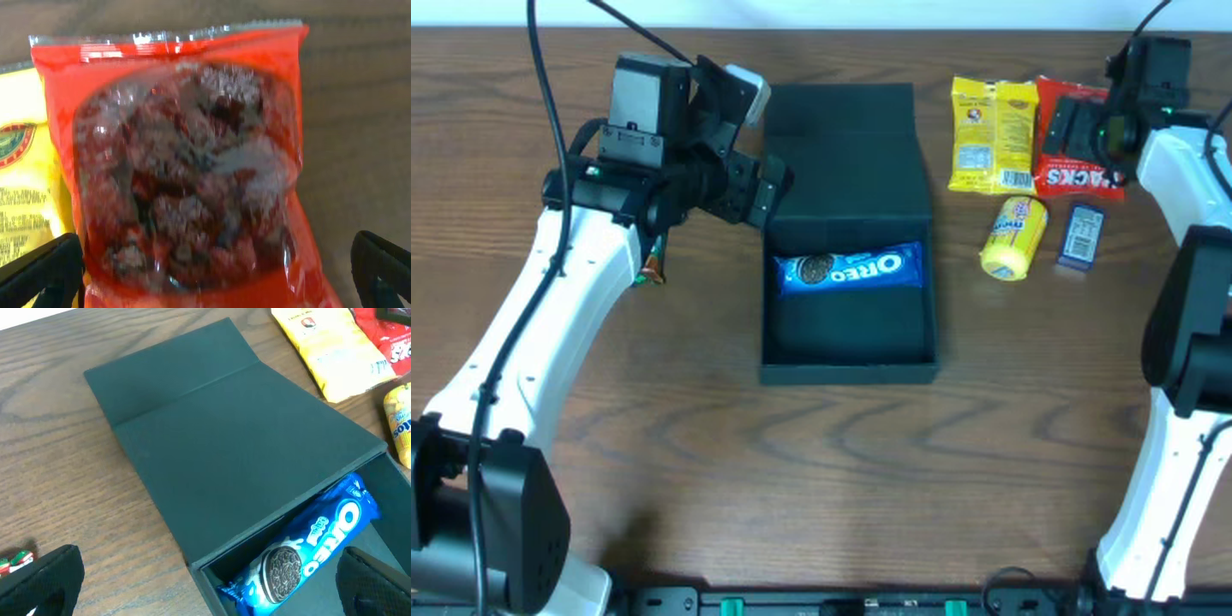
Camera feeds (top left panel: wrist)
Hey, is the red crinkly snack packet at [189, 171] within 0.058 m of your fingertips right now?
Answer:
yes
